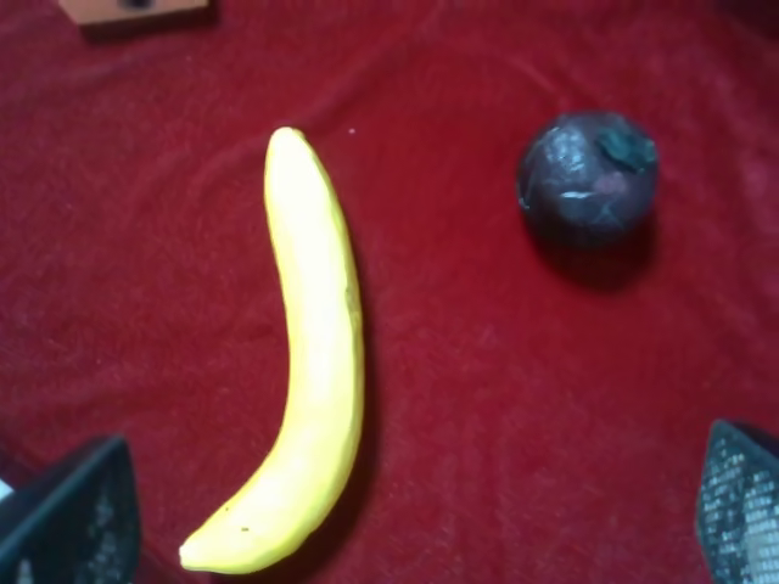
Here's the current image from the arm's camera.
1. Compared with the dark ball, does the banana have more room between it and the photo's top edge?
Yes
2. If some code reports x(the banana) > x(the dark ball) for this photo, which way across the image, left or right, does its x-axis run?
Left
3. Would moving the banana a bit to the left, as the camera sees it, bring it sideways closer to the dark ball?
No
